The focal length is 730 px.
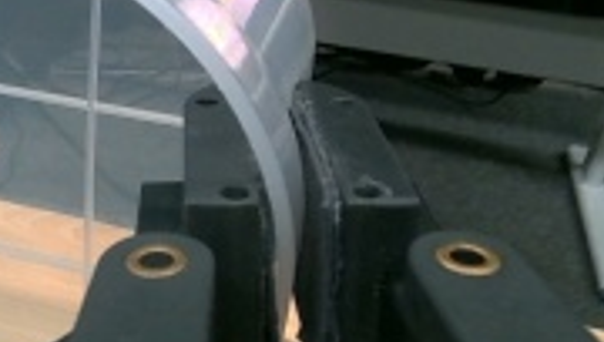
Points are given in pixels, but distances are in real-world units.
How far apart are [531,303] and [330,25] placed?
165.4cm

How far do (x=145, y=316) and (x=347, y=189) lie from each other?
0.087 feet

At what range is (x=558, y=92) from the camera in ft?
7.053

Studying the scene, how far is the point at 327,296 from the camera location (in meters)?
0.081

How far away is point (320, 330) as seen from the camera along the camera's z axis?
0.083 meters

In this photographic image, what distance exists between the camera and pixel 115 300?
6.4cm

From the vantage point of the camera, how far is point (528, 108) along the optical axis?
6.726 feet

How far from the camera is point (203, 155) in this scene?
0.280 feet

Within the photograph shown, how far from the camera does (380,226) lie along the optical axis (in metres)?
0.078

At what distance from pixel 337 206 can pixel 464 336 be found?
0.066 ft

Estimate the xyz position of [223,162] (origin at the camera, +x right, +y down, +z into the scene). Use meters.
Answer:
(-0.009, -0.001, 0.084)

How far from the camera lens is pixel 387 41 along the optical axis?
1683 millimetres

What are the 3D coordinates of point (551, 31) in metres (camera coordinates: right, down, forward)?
(0.526, -0.299, 1.602)

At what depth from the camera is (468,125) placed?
1953mm

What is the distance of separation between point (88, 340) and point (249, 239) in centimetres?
2.2

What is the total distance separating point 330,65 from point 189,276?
2.093 meters

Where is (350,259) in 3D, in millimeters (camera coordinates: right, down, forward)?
(5, 9, 78)
